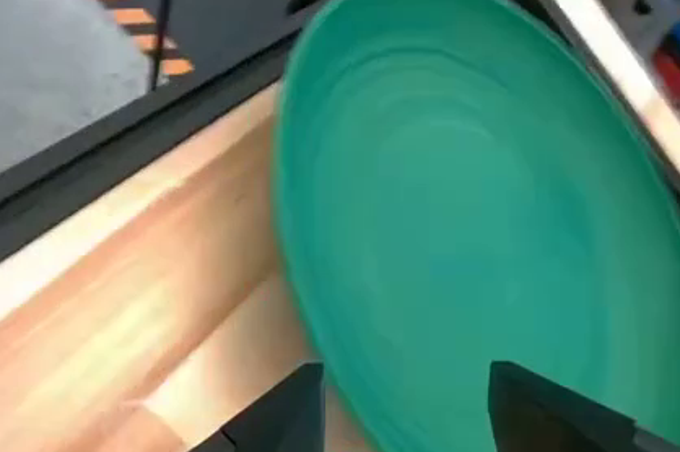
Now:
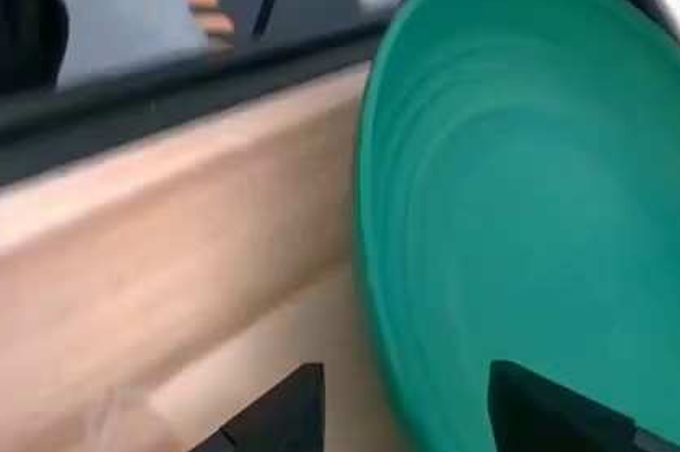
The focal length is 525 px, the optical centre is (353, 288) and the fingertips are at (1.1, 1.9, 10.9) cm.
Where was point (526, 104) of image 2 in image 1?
[419, 98]
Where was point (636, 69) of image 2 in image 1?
[514, 50]
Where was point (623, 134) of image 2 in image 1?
[510, 109]
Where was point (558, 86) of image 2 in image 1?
[447, 77]
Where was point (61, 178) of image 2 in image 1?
[41, 241]
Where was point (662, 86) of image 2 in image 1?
[540, 61]
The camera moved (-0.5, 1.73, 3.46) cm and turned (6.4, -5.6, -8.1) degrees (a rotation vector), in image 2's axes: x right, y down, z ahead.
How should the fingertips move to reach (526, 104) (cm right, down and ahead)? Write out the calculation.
In image 1: (419, 98)
Lens distortion: small
With the camera's turn undone = (419, 98) rotated by (-6.4, 5.6, 8.1) degrees = (491, 173)
Parallax in y = 173 - 104 = 69 px
Pixels from centre = 173 - 288 = -115 px
Depth = (focal length * move down - pixels from centre * move ahead) / parallax = (525 * 1.73 - (-115) * 3.46) / 69 = (908.25 - (-397.9)) / 69 = 1306.15 / 69 = 18.9 cm
Right of the camera = (x - centre x) * depth / focal length = (526 - 353) * 18.9 / 525 = 6.2 cm
Down from the camera = (y - centre y) * depth / focal length = (104 - 288) * 18.9 / 525 = -6.6 cm
Offset = (right, down, depth) - fingertips = (6.2, -6.6, 18.9) - (1.1, 1.9, 10.9) = (5.1, -8.5, 8.0) cm
Between the fingers? no
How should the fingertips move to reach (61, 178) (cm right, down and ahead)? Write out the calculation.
In image 1: (41, 241)
Lens distortion: small
With the camera's turn undone = (41, 241) rotated by (-6.4, 5.6, 8.1) degrees = (114, 263)
Parallax in y = 263 - 178 = 85 px
Pixels from centre = 263 - 288 = -25 px
Depth = (focal length * move down - pixels from centre * move ahead) / parallax = (525 * 1.73 - (-25) * 3.46) / 85 = (908.25 - (-86.5)) / 85 = 994.75 / 85 = 11.7 cm
Right of the camera = (x - centre x) * depth / focal length = (61 - 353) * 11.7 / 525 = -6.5 cm
Down from the camera = (y - centre y) * depth / focal length = (178 - 288) * 11.7 / 525 = -2.5 cm
Offset = (right, down, depth) - fingertips = (-6.5, -2.5, 11.7) - (1.1, 1.9, 10.9) = (-7.6, -4.4, 0.8) cm
Between the fingers? no
